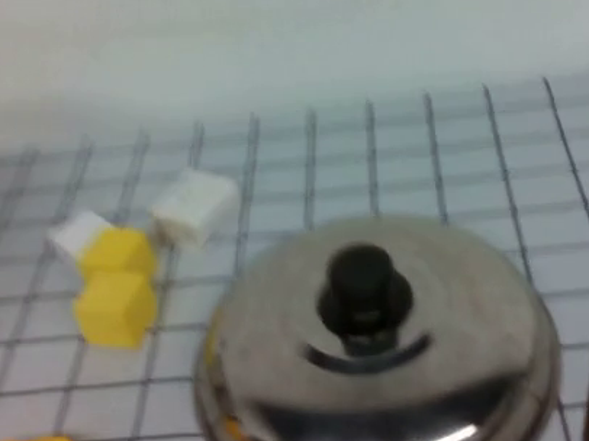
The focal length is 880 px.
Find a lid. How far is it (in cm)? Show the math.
Pixel: (382, 348)
Edge pixels: (200, 350), (558, 347)
Size in pixels = √((558 - 200)² + (350 - 347)²) = 358 px
Actual size ≈ 21.0 cm
Distance = focal length × actual size / size in pixels = 880 × 21.0 / 358 = 51.6 cm
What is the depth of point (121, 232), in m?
0.605
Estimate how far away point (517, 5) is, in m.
0.696
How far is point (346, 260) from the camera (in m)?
0.486
